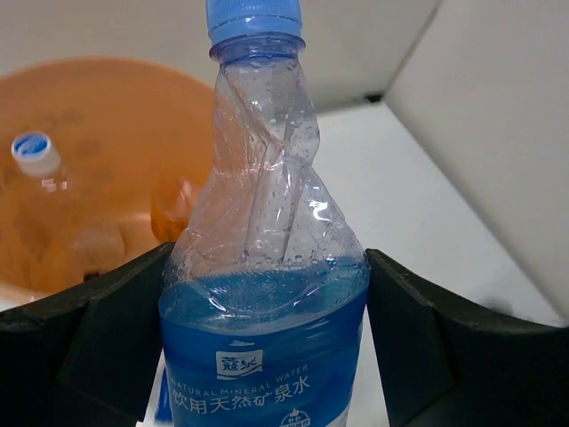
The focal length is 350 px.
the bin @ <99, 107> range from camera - 34.1 cm
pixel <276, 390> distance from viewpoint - 9.4 cm
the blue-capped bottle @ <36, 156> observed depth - 27.9 cm
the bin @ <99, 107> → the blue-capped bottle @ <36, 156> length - 8.8 cm
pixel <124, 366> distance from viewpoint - 9.9 cm
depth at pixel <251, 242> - 9.9 cm
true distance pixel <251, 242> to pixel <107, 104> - 31.7 cm
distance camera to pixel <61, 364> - 7.1 cm
